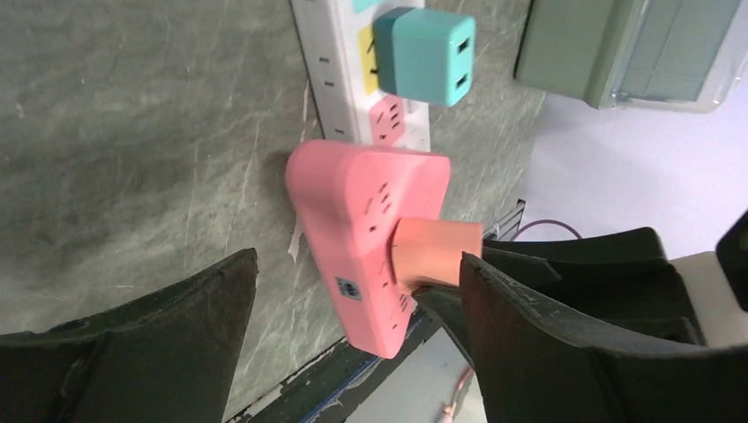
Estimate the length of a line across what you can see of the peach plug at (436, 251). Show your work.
Real size ≈ 3.0 cm
Edges: (436, 219), (436, 282)
Apparent size = 282 - 219 = 63 px
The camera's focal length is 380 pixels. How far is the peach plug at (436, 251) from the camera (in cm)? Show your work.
Depth = focal length · real size / apparent size = 380 · 3.0 / 63 = 18.1 cm
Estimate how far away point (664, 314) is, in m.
0.180
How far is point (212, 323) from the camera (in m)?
0.108
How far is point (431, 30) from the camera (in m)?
0.175
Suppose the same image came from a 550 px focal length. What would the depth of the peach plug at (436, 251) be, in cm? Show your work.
Depth = focal length · real size / apparent size = 550 · 3.0 / 63 = 26.2 cm
